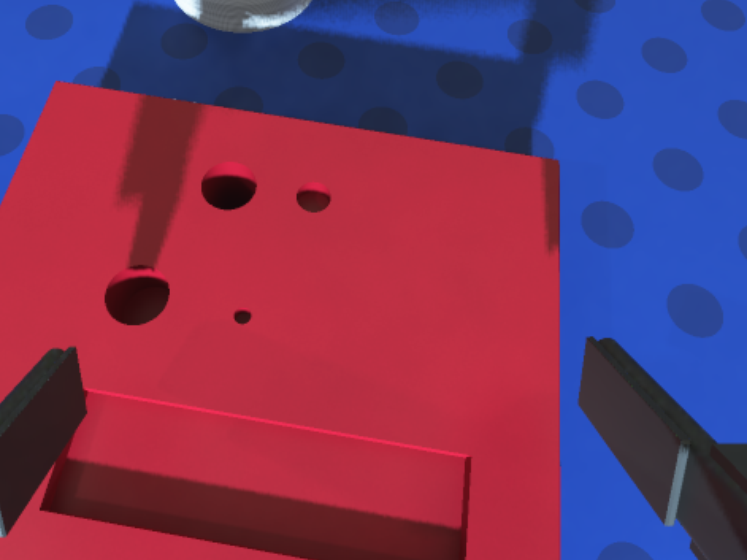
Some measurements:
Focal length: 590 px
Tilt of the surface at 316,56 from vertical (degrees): 90
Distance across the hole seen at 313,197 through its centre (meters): 0.01
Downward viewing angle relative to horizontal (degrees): 68
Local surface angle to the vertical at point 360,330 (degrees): 90
